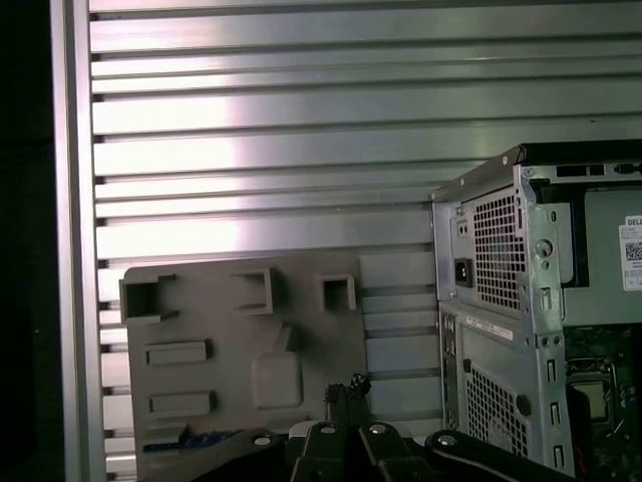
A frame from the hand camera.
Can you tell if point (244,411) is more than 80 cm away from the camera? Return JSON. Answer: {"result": false}
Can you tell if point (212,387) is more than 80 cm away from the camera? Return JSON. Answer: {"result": false}
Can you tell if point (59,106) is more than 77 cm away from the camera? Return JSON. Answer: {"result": false}
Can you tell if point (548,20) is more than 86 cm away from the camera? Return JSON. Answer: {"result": false}
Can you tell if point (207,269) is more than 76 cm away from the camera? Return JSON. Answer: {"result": false}
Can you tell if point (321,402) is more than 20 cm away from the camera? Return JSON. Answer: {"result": true}
